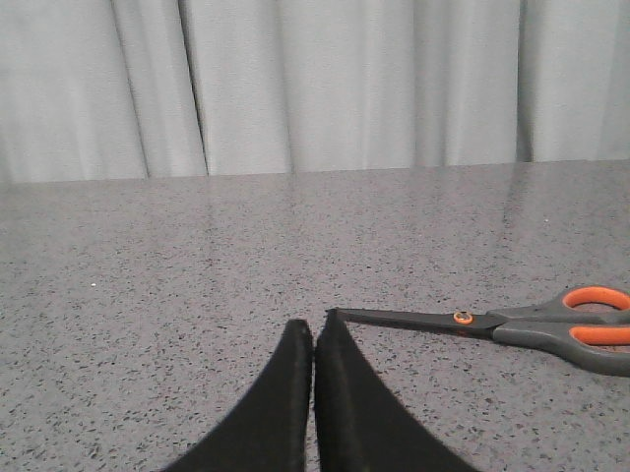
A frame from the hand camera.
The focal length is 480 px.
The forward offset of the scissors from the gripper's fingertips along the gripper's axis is 13 cm.
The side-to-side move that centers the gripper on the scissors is 14 cm right.
